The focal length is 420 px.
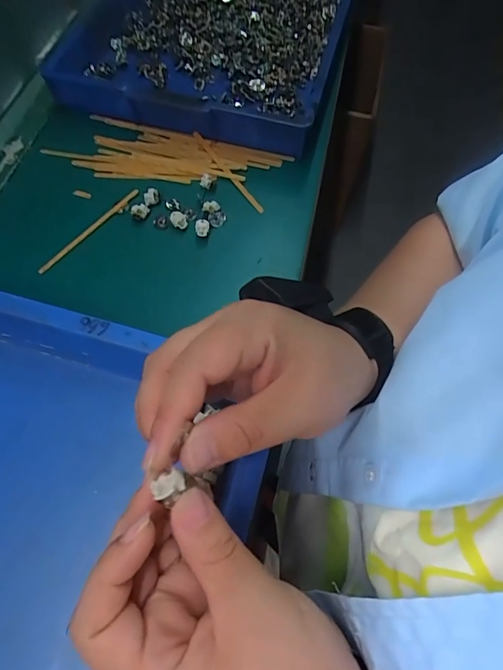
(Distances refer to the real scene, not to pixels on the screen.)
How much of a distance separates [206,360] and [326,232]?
118.8 cm

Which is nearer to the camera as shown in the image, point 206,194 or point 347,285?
point 206,194

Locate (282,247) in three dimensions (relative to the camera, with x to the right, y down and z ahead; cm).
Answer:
(2.9, -8.2, 39.3)

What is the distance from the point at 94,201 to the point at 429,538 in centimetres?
39.7

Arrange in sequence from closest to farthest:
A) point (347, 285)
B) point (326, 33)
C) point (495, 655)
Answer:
point (495, 655)
point (326, 33)
point (347, 285)

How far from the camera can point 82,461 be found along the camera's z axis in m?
0.304

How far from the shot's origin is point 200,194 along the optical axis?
411 millimetres

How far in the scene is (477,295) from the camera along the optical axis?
0.647ft

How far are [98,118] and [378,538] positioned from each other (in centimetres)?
48.9

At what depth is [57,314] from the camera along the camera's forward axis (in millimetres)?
312

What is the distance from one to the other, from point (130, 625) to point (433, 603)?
0.109 meters

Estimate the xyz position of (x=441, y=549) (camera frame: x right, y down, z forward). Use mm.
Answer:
(75, 85, 167)

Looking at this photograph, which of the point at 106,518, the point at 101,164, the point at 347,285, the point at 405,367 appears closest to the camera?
the point at 405,367

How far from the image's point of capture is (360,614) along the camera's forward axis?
179mm

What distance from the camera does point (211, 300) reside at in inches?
15.74

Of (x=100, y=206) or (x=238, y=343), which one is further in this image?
(x=100, y=206)

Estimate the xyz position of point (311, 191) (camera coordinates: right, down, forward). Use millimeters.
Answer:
(61, -146, 433)

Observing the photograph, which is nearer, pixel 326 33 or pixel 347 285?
pixel 326 33

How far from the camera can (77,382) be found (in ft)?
1.033

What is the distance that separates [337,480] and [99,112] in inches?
17.70

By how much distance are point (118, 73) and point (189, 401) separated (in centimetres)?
49.2

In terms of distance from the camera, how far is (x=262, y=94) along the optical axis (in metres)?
0.483

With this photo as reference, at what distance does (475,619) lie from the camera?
0.145m
